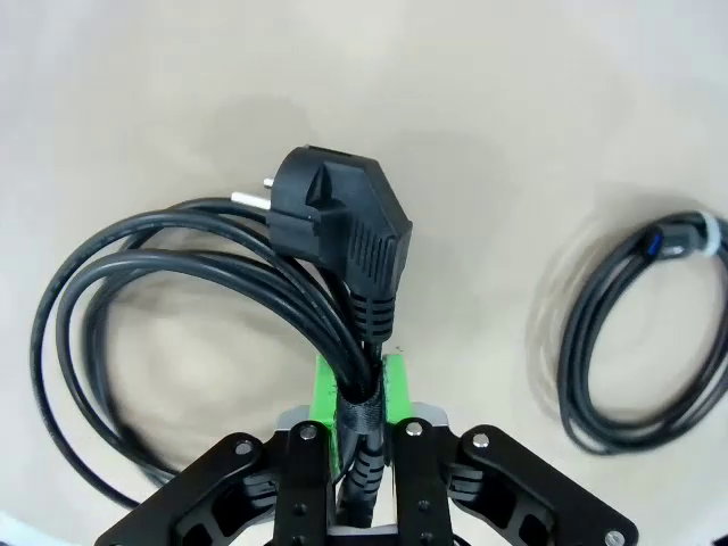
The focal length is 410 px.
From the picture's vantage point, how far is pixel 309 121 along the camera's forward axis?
0.148m

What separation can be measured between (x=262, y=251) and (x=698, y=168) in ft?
0.723

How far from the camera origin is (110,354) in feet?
0.564

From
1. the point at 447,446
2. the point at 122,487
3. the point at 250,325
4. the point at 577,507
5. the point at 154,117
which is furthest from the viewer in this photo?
the point at 122,487

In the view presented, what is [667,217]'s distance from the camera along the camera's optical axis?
0.502 ft

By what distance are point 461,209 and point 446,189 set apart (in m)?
0.010

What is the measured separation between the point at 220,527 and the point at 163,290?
0.357ft

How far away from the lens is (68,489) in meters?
0.200

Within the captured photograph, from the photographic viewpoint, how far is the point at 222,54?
0.448ft

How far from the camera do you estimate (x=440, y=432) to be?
11.0 cm

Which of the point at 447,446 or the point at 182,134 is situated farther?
the point at 182,134

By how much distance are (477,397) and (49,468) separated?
0.269m

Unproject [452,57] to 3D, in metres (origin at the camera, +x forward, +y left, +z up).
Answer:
(0.143, -0.035, 0.087)

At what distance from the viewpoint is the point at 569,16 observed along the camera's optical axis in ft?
0.452

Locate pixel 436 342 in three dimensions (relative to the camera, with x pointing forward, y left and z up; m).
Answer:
(0.179, -0.033, -0.028)

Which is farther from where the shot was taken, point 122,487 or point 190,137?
point 122,487

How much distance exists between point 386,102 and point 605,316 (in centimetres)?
13.8

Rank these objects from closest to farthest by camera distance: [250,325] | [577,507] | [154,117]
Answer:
[577,507] → [154,117] → [250,325]

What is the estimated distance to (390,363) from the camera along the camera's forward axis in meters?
0.138

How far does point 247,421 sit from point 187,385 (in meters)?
0.034

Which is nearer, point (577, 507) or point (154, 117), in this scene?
point (577, 507)

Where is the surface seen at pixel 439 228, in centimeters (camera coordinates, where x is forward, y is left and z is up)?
(16.4, -3.1, 2.1)

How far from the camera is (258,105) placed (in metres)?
0.144
